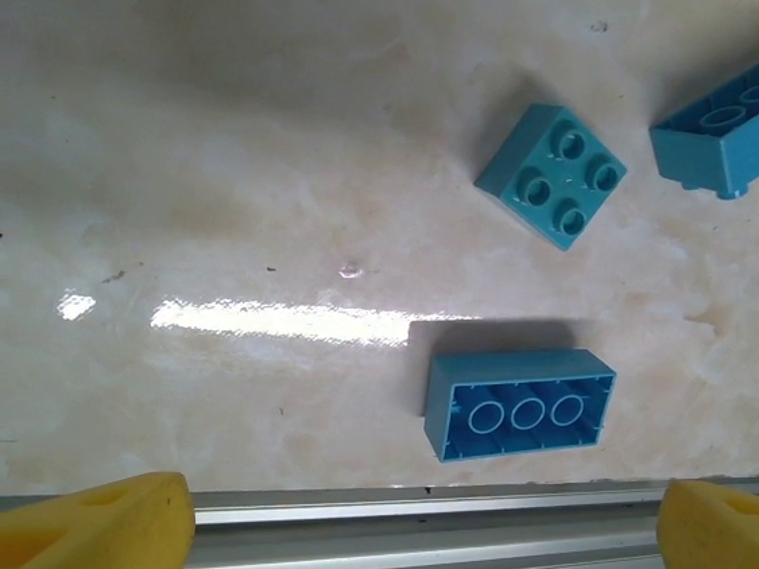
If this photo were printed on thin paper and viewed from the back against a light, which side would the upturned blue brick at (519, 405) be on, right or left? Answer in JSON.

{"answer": "left"}

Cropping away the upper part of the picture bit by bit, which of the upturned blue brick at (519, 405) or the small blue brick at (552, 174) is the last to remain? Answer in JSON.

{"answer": "the upturned blue brick"}

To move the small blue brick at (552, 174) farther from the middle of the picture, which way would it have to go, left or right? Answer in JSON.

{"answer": "right"}

